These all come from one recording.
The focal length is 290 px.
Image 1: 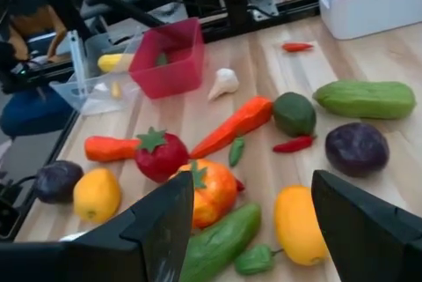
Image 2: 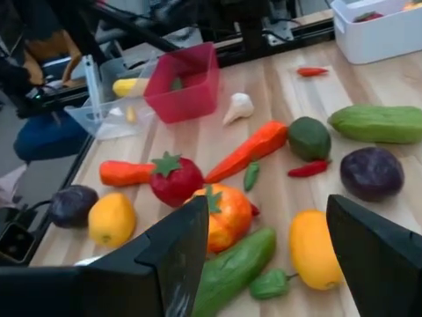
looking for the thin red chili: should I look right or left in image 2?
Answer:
right
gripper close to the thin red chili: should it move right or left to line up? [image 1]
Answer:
right
